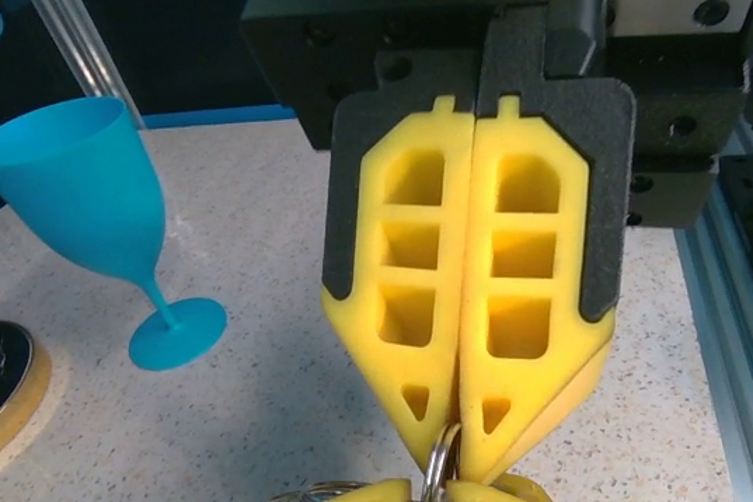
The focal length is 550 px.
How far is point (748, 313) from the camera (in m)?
0.346
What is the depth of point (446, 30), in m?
0.103
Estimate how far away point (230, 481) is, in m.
0.312
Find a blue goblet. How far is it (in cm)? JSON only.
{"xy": [70, 164], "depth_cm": 27.8}
